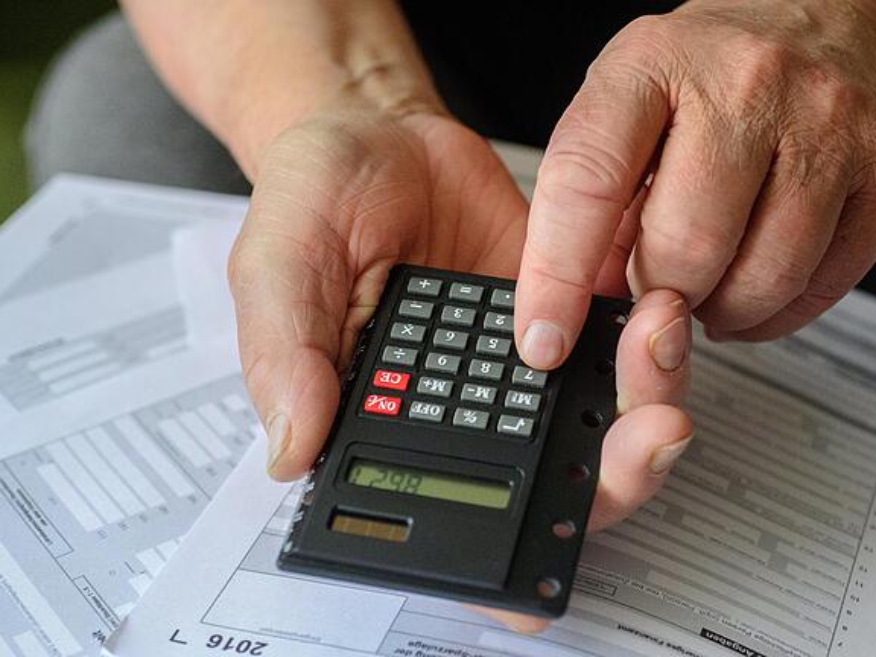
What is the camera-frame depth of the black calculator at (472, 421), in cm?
47.3
